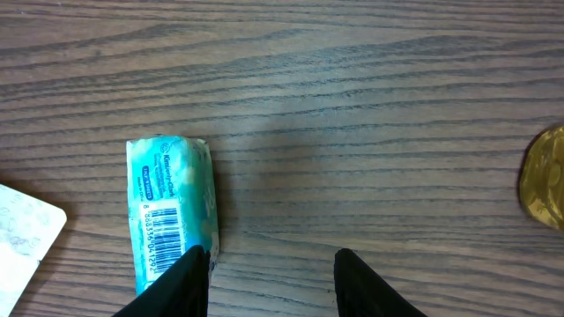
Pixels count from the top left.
In which direction, right or left, would the teal packet @ (171, 189) travel across the frame if it were brought toward the middle?
Answer:
right
Would denying that the bottle @ (541, 184) is to the right of the teal packet @ (171, 189) be a mistake?
Answer:
yes
Would it be wrong to say the gripper is to the left of the bottle @ (541, 184) in the wrist camera image?
Answer:
no
